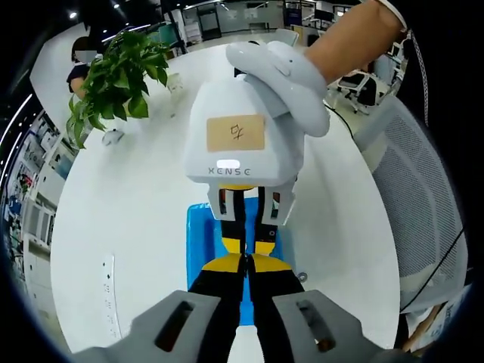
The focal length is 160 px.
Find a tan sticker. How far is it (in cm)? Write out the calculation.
Pixel: (231, 132)
Endpoints: (206, 134), (263, 131)
Size in pixels = sqrt((263 - 206)**2 + (134 - 131)**2) = 57 px
Actual size ~ 2.5 cm
Depth = focal length * actual size / size in pixels = 160 * 2.5 / 57 = 7.0 cm
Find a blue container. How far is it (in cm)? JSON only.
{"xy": [206, 247], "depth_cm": 22.9}
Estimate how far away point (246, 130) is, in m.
0.064
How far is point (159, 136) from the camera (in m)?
0.397
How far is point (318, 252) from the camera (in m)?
0.211
